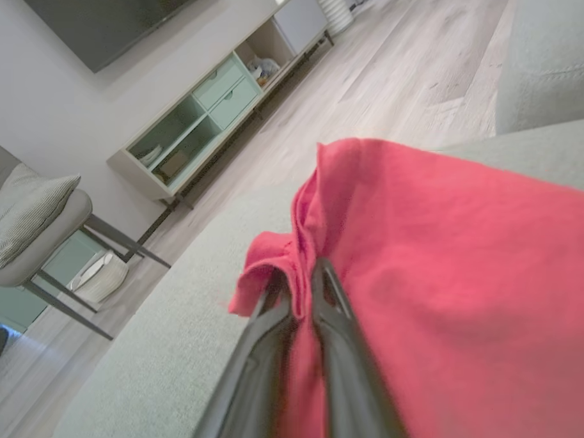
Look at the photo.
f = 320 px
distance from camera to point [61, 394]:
136 cm.
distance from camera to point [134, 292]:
160 cm.
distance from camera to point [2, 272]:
115 cm.
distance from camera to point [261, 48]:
256 cm.
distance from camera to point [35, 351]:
200 cm.
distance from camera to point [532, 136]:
23 cm.
